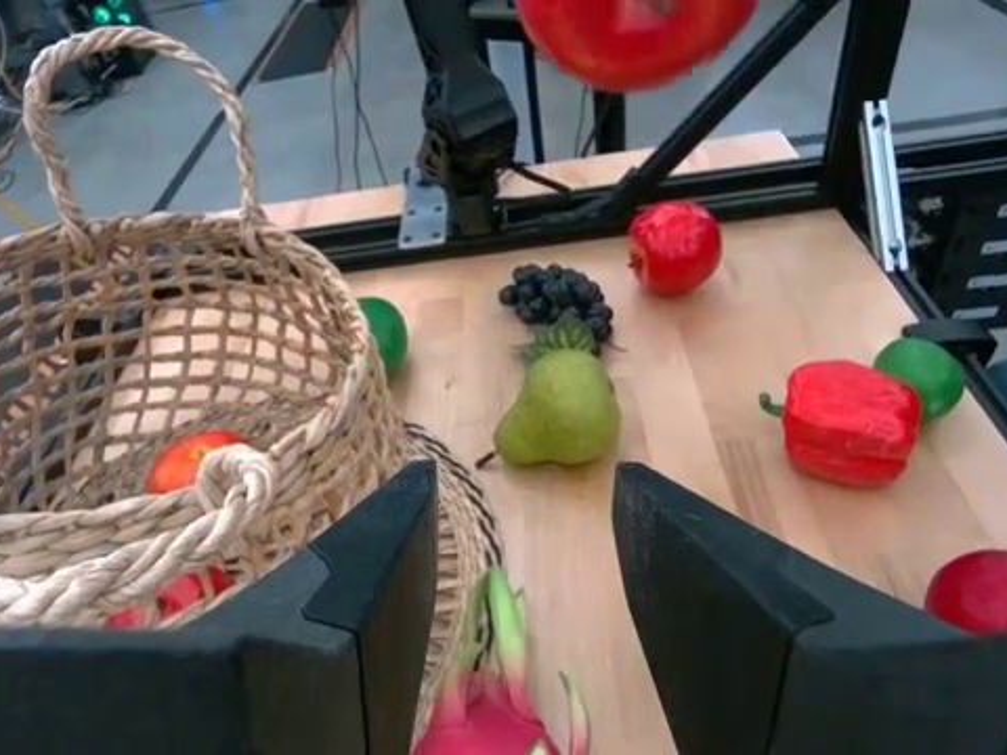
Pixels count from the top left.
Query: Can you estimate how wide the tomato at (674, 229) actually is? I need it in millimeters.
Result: 75 millimeters.
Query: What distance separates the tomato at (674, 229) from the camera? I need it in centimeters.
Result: 58.0 centimeters.
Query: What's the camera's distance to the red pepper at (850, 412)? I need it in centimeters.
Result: 41.8 centimeters.
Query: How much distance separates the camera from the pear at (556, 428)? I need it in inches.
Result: 18.3 inches.
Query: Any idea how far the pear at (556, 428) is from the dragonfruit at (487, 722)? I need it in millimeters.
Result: 206 millimeters.
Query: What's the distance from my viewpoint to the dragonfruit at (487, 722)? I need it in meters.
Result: 0.311 meters.
